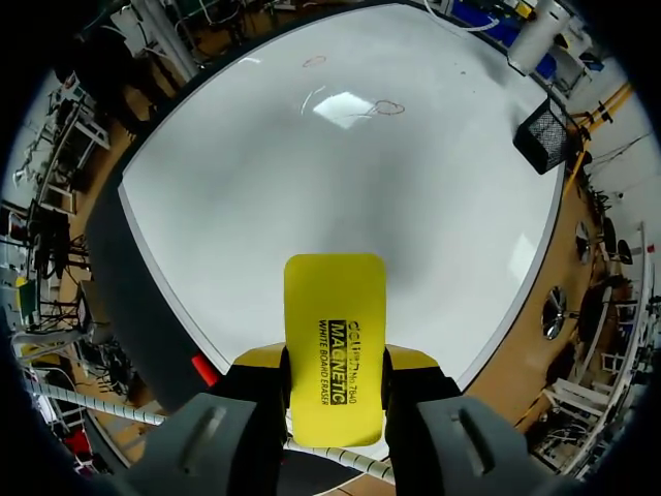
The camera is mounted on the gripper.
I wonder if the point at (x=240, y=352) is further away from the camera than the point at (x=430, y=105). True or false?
false
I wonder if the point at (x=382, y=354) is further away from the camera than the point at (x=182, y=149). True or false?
false
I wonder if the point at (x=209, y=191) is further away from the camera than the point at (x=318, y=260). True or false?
true
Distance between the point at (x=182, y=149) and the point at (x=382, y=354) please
roughly 34 cm
